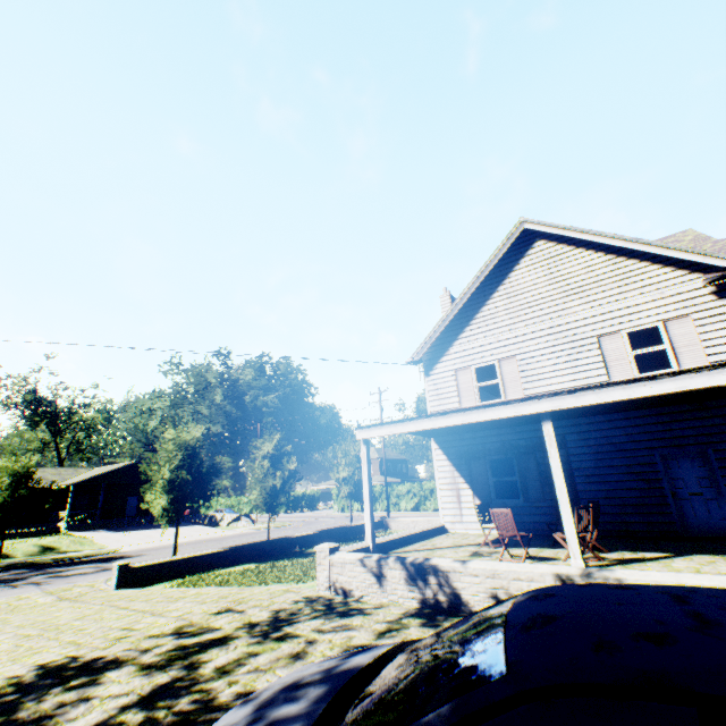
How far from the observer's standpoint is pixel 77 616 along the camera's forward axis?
30.5 ft

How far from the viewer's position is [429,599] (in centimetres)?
700

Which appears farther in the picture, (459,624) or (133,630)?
(133,630)

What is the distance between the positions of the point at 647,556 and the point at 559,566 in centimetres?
355

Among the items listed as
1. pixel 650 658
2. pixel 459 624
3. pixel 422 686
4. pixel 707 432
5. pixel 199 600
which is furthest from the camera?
pixel 707 432

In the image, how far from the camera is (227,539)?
28.3 m

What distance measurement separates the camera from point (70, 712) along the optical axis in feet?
13.7

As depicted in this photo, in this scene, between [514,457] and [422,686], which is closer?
[422,686]

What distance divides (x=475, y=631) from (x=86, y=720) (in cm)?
485

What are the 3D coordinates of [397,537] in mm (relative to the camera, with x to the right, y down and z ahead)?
(1049, 5280, 11008)

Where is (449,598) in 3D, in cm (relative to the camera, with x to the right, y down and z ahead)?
(162, 440, 679)

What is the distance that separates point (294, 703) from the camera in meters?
2.19

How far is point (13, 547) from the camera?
85.3 ft

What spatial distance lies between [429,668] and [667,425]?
12136 mm

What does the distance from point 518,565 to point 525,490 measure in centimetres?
663

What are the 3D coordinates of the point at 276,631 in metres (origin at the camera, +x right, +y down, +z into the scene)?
(-1.50, 4.63, 6.27)

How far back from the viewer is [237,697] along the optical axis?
4301mm

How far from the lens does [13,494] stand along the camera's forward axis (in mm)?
21156

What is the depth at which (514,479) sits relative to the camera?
12.6 metres

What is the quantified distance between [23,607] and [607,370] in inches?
833

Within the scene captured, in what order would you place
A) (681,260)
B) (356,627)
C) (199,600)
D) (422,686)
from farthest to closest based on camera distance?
(681,260) → (199,600) → (356,627) → (422,686)

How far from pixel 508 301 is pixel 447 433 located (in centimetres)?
569

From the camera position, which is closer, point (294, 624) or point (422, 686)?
point (422, 686)
